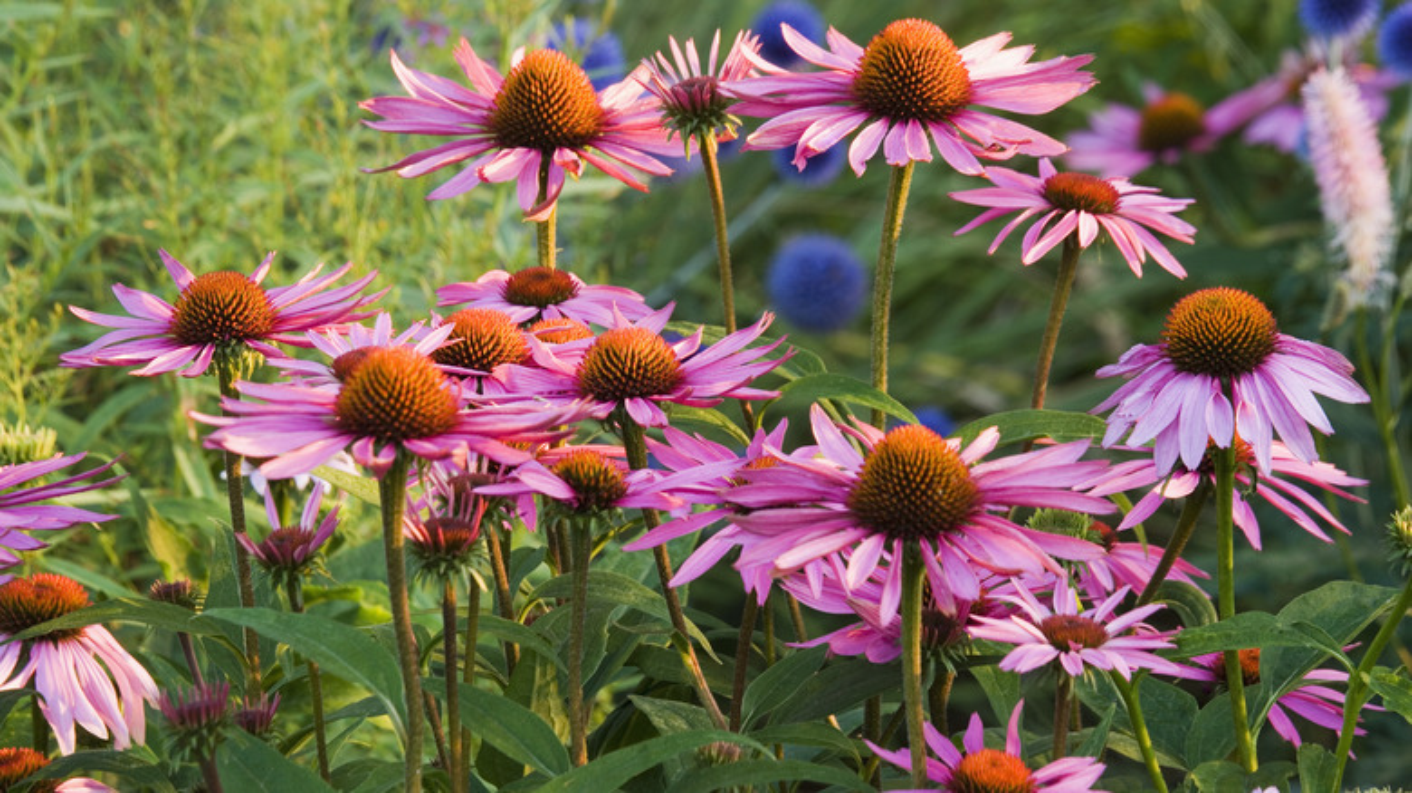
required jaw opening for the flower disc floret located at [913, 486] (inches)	1.3
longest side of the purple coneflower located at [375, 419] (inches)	4.0
